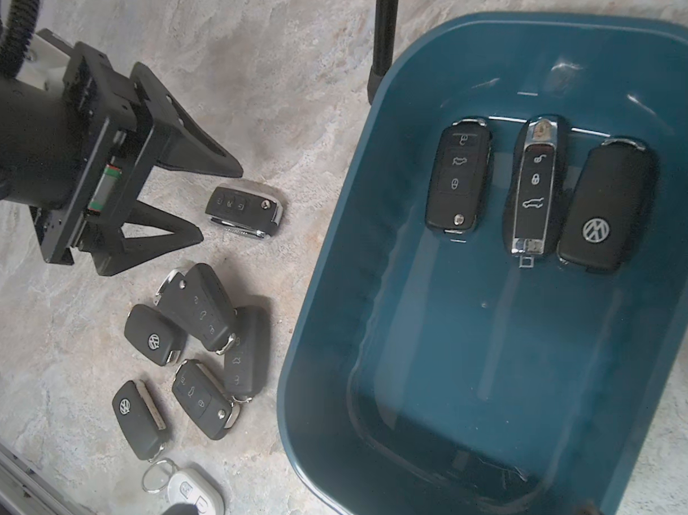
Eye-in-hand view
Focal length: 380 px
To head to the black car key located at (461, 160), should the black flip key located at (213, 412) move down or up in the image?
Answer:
Up
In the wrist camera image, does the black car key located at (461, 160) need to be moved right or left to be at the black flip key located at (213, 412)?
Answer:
Left
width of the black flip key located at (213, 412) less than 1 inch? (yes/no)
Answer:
No
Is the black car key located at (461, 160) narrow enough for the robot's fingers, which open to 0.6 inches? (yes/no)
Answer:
No
